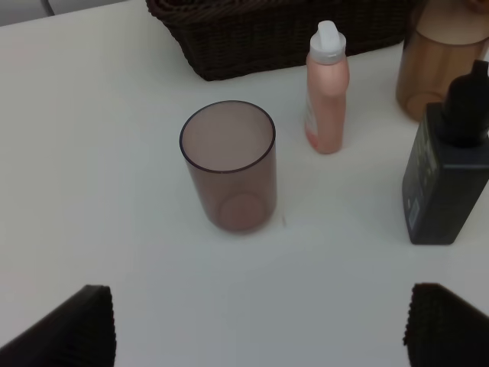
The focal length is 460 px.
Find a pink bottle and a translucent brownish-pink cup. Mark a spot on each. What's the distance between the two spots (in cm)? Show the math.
Pink bottle: at (328, 73), depth ≈ 37.5 cm
Translucent brownish-pink cup: at (228, 137), depth ≈ 38.2 cm
Gap in the image plane ≈ 9.6 cm
Depth gap = 38.2 - 37.5 = 0.7 cm
Straight-line distance = sqrt(gap in the image plane^2 + depth gap^2) = sqrt(9.6^2 + 0.7^2) = 9.6 cm
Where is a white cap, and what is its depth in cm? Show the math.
Pixel: (328, 42)
Edges: (326, 64), (329, 21)
Size in pixels = sqrt((329 - 326)^2 + (64 - 21)^2) = 43 px
Actual size ≈ 3.2 cm
Distance from the camera = focal length * actual size / size in pixels = 460 * 3.2 / 43 = 34.2 cm
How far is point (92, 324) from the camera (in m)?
0.10
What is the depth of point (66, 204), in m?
0.44
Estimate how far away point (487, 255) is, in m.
0.39
